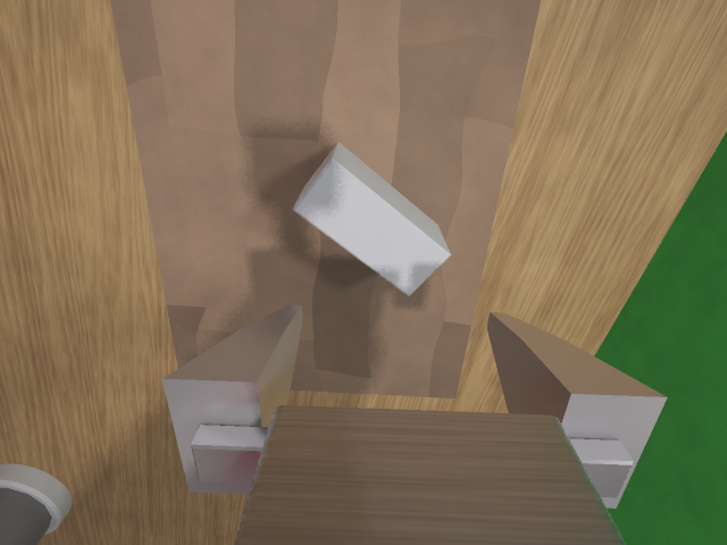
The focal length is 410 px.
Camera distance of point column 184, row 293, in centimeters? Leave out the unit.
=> 31.5
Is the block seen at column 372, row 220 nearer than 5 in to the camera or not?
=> No
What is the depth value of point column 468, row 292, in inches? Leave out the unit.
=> 12.3
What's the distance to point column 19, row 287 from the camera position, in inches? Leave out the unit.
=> 12.4
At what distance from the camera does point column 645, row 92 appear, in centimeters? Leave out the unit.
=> 24.8
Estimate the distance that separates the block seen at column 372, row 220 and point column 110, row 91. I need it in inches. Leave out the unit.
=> 7.2
